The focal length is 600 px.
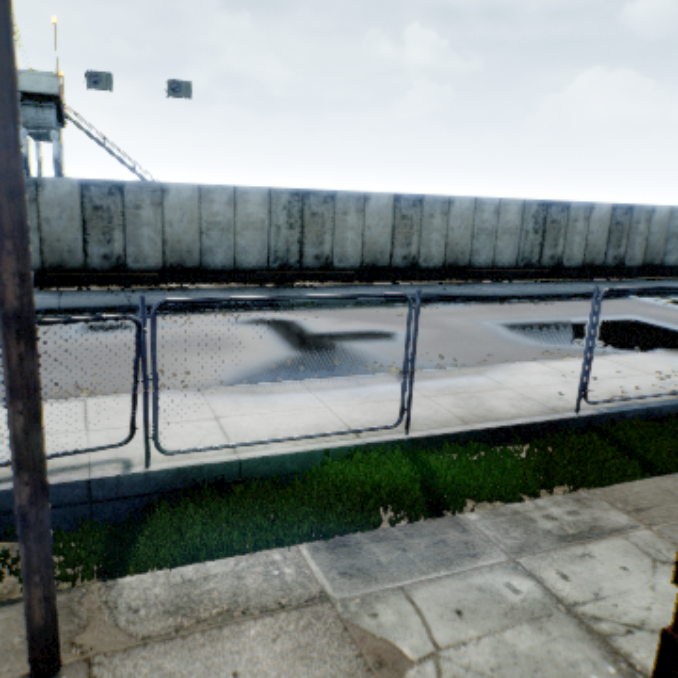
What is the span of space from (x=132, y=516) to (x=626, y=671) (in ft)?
17.2

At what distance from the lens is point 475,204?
79.7 feet

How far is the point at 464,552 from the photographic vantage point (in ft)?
20.4

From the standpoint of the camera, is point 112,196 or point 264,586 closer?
point 264,586

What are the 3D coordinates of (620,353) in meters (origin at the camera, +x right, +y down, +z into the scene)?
(7.20, 0.36, 15.49)

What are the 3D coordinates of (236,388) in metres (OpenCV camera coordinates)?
(-1.83, 0.89, 10.74)

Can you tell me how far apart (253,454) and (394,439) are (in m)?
2.12

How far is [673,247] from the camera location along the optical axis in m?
29.2

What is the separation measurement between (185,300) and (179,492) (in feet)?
8.27

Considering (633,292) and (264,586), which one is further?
(633,292)

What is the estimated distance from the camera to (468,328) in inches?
683

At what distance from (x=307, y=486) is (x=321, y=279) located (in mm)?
15363

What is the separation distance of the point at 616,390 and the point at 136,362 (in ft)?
29.8

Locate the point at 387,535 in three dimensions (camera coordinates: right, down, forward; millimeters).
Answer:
(514, 2104, 6455)

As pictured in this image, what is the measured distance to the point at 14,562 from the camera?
5.95 meters

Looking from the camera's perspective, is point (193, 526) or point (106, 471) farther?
point (106, 471)

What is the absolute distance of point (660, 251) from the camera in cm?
2894

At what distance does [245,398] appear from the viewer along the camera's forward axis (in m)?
10.3

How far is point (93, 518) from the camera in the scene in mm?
6789

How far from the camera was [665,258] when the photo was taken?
29.2 metres

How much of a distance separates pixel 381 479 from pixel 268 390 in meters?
3.55

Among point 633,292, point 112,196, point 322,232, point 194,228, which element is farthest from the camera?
point 633,292

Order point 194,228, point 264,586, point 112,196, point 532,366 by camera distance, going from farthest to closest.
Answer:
point 194,228
point 112,196
point 532,366
point 264,586
